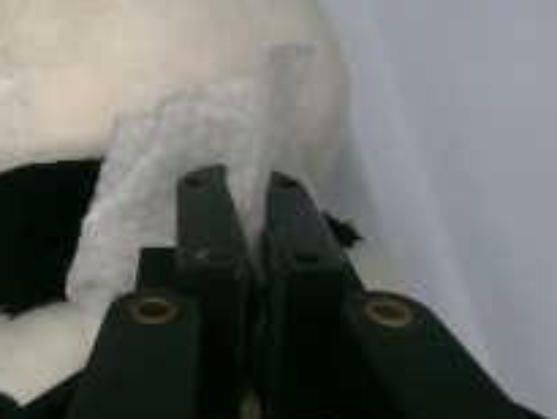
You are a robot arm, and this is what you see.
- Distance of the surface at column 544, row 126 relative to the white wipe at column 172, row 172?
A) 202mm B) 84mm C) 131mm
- A) 202mm
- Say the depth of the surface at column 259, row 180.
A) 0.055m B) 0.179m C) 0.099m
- C) 0.099m
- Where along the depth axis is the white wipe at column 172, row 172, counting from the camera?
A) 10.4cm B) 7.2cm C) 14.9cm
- A) 10.4cm
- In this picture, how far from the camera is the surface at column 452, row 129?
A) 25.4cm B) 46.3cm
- A) 25.4cm
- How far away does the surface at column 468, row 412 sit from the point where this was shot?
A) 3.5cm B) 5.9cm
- B) 5.9cm
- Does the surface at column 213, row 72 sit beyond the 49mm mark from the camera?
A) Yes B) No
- A) Yes
